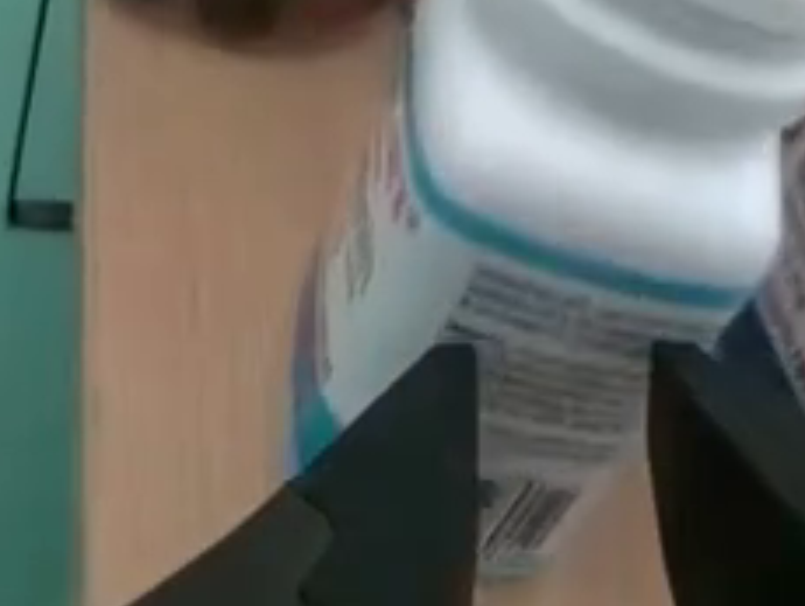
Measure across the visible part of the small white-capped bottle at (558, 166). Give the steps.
Real size ≈ 3.8 cm
Edges: (404, 86), (761, 272)
Apparent size = sqrt((761 - 404)^2 + (272 - 86)^2) = 403 px
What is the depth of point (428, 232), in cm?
10.4
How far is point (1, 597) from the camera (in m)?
0.26
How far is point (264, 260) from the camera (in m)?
0.16
